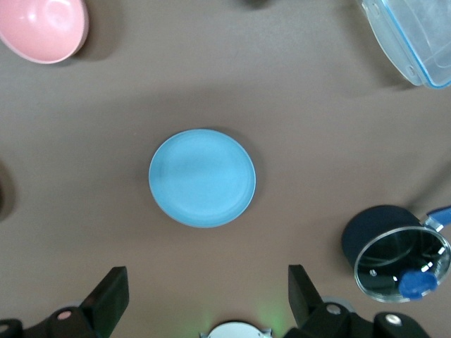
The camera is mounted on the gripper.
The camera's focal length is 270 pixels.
To aim at the blue plate at (202, 177), where should the TCP go, across and up or down? A rough figure will do.
Left by 3 cm, then up by 0 cm.
What is the forward (approach-axis) distance from the jaw tips to the blue plate at (202, 177)? A rough figure will do.
37 cm.
